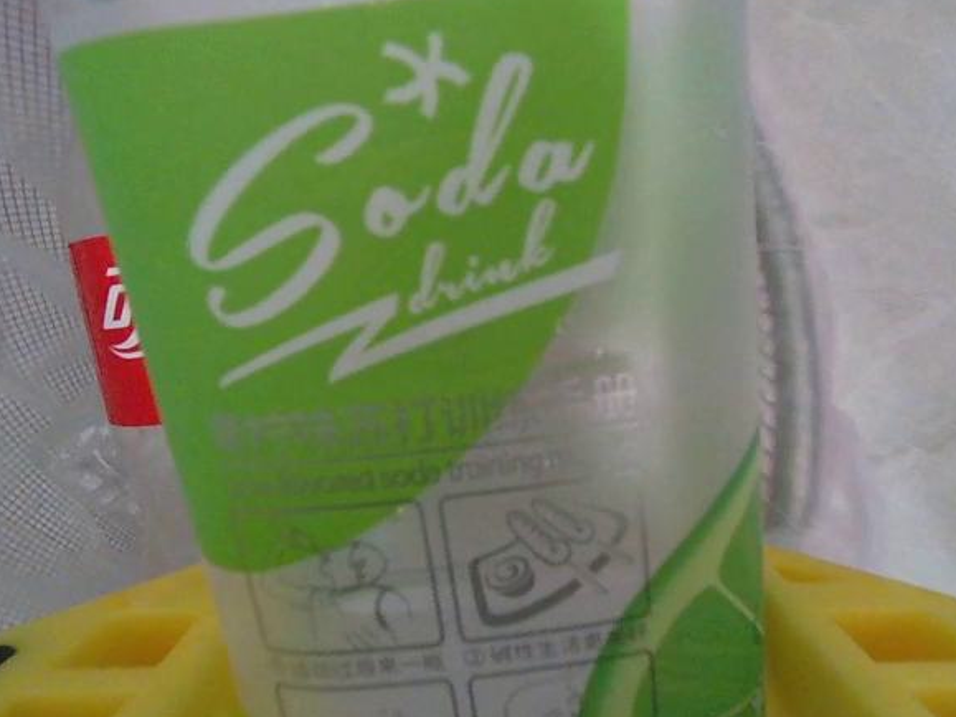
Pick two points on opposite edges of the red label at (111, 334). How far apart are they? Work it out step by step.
Real size: about 4.6 cm
Endpoints: (85, 238), (137, 426)
Apparent size = sqrt((137 - 85)^2 + (426 - 238)^2) = 195 px
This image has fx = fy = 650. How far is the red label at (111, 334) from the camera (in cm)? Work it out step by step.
Distance = focal length * real size / apparent size = 650 * 4.6 / 195 = 15.3 cm
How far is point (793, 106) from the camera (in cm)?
44.6
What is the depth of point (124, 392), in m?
0.153
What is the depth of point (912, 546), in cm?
37.4
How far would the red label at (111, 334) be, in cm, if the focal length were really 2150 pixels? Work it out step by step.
Distance = focal length * real size / apparent size = 2150 * 4.6 / 195 = 50.7 cm
